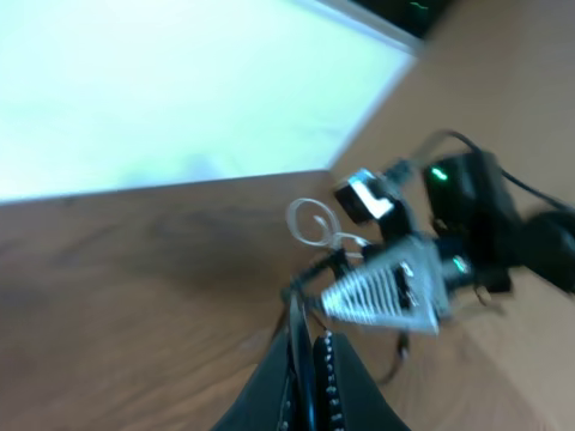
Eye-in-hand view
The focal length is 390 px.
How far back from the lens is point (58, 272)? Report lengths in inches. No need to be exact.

Seen from the camera, point (58, 272) lies at a depth of 19 inches.

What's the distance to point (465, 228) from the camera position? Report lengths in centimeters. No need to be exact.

Point (465, 228) appears at a camera distance of 34 centimeters.

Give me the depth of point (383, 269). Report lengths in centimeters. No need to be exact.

The distance between the lens and point (383, 269) is 27 centimeters.

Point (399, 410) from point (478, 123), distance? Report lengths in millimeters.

distance from point (399, 410) to point (478, 123) is roughly 593 millimeters

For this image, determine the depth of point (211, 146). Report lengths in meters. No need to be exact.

The camera sees point (211, 146) at a depth of 0.69 meters.

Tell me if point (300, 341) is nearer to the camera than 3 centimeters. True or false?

false

